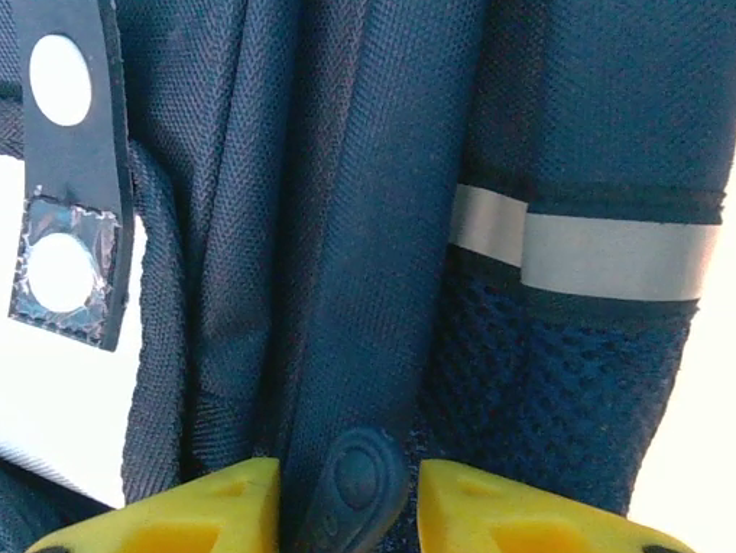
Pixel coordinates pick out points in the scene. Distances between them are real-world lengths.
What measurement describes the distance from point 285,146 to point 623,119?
0.053 meters

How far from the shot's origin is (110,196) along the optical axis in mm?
98

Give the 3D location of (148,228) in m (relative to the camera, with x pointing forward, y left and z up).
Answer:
(0.098, 0.039, 0.009)

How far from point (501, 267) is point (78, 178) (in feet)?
0.249

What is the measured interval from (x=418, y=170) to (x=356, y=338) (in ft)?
0.088

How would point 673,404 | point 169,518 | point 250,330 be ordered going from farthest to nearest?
point 673,404
point 250,330
point 169,518

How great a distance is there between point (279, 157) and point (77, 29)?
0.040 metres

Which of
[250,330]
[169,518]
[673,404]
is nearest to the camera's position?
[169,518]

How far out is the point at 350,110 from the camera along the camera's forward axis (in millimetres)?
82

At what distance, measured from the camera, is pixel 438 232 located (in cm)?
8.6

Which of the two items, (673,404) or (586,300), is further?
(673,404)

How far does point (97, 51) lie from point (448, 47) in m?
0.058

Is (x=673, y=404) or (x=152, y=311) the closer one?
(x=152, y=311)

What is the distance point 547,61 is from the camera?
0.270 ft

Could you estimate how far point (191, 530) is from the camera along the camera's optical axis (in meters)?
0.070

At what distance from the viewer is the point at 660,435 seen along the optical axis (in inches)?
5.97

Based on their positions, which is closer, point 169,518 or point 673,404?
point 169,518

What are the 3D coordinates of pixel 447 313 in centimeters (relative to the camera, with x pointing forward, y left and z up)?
(10.0, -1.4, -0.6)

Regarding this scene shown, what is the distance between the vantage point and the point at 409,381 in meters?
0.089

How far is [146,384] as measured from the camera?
102 millimetres

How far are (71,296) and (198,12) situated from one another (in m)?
0.056

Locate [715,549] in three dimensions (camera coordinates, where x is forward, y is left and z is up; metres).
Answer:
(0.152, -0.092, -0.072)

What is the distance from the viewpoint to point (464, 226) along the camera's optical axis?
0.098 meters
